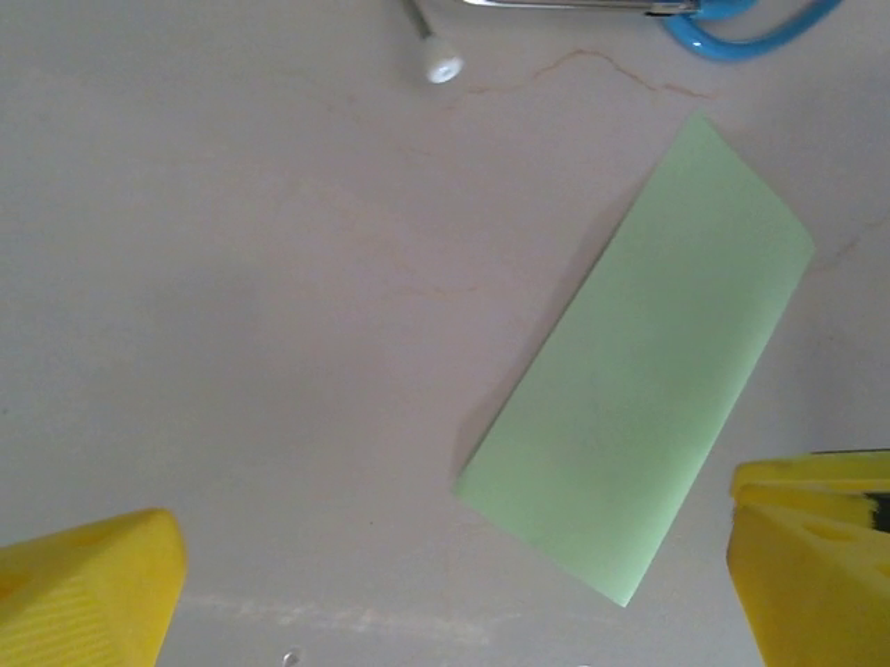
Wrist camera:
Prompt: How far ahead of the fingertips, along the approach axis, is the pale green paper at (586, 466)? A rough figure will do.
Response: About 4 inches.

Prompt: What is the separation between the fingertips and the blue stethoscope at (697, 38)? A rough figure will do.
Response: About 9 inches.

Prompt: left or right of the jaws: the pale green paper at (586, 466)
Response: Right.

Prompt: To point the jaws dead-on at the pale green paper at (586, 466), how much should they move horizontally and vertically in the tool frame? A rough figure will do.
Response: 2 inches to the right; 3 inches down.

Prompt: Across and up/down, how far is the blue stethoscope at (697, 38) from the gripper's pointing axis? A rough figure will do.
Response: 4 inches to the right; 3 inches up.

